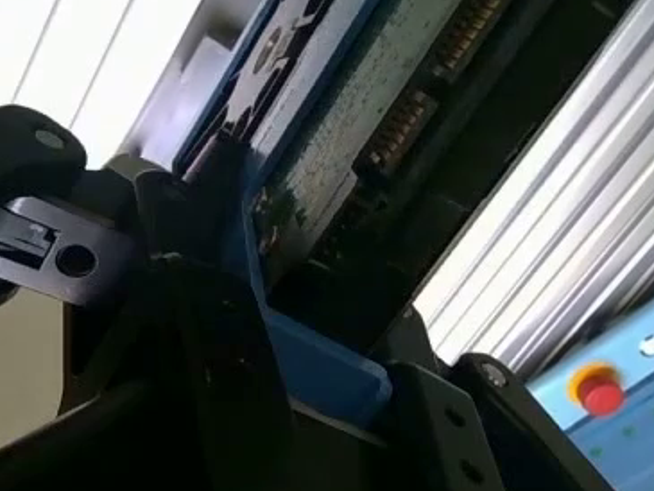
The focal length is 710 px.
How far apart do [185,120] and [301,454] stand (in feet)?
1.310

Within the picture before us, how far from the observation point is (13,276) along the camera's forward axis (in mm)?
105

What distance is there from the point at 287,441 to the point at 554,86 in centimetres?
6.8

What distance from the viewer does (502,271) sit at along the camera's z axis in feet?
1.751

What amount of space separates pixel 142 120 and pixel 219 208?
14.08 inches

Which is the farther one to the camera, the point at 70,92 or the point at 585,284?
the point at 585,284

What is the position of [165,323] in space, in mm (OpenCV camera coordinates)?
(-20, 10, 88)

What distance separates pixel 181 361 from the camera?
0.082 m

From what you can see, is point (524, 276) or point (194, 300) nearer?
point (194, 300)

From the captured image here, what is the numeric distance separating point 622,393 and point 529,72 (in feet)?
1.526

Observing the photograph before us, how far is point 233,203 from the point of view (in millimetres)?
132

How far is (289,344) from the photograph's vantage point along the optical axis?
0.106 metres

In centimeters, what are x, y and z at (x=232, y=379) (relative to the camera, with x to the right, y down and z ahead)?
(-1.1, 1.5, 8.2)

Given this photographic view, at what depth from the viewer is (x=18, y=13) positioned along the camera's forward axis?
1.394 feet

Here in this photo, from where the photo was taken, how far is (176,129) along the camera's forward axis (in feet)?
1.503

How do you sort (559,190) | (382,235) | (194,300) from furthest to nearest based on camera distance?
(559,190), (382,235), (194,300)

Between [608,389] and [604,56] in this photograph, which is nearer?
[604,56]

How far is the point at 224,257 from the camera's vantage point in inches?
4.75

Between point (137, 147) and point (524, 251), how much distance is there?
28.4cm

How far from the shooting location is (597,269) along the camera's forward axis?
541mm

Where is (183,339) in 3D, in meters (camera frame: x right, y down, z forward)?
(-0.017, 0.011, 0.083)

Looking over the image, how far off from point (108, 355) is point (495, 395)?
0.207 ft

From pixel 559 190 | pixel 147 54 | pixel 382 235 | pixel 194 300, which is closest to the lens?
pixel 194 300
